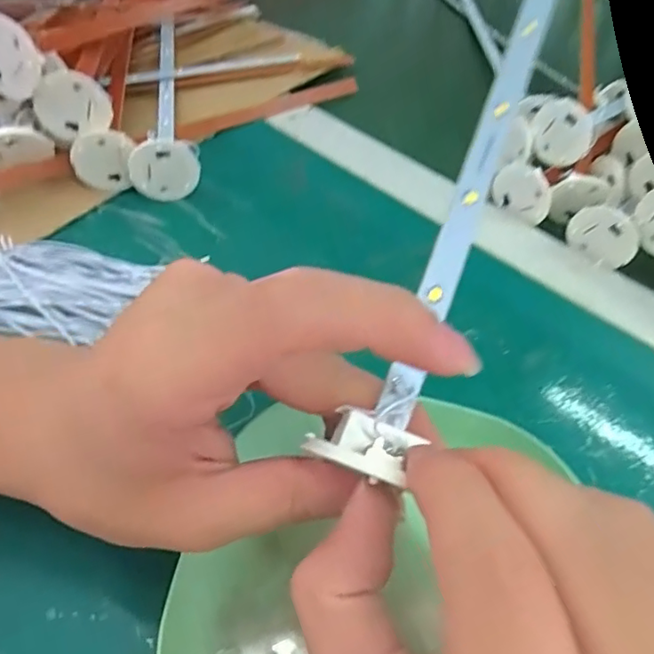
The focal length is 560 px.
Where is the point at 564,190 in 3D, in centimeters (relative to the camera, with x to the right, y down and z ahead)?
(14.4, -8.2, 34.1)

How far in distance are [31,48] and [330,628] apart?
1.004ft

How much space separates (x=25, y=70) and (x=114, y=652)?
0.904 ft

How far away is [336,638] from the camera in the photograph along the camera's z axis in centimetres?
12.2

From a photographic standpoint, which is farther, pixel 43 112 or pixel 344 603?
pixel 43 112

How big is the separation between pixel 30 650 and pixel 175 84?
1.161 feet

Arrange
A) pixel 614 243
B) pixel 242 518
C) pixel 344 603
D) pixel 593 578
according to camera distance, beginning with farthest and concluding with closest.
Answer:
pixel 614 243
pixel 242 518
pixel 344 603
pixel 593 578

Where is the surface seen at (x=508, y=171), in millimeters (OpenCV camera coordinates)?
(113, -97, 350)

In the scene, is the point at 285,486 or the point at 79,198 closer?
the point at 285,486

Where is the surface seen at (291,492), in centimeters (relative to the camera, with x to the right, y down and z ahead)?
(-1.0, 4.5, 15.4)

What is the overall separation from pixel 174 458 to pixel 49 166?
262 millimetres

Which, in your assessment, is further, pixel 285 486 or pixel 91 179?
pixel 91 179

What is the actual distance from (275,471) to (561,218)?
0.272m

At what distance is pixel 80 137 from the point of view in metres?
0.316

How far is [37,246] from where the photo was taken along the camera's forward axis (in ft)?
1.011

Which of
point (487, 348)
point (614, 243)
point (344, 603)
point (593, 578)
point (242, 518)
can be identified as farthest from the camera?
point (614, 243)

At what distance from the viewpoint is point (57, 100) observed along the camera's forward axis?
0.309 meters

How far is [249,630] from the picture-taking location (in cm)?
20.0

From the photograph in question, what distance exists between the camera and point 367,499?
13.4 centimetres

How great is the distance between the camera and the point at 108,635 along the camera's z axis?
0.201 metres

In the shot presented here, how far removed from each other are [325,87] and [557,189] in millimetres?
189

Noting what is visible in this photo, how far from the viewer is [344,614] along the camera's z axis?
0.124m

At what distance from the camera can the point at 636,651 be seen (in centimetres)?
8.8
